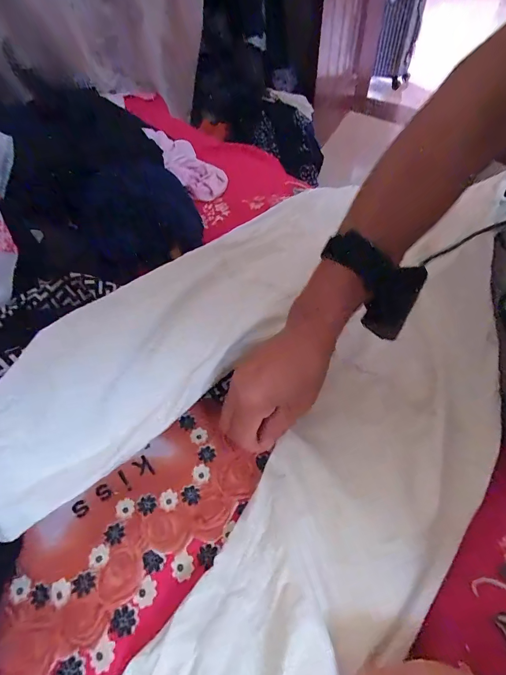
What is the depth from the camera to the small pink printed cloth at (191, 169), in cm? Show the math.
Edges: (146, 127), (211, 201)
Physical size across the view ≈ 17.9 cm
Apparent size = √((211 - 146)² + (201 - 127)²) = 98 px
Focal length ≈ 350 px
Distance = focal length × physical size / apparent size = 350 × 17.9 / 98 = 63.9 cm
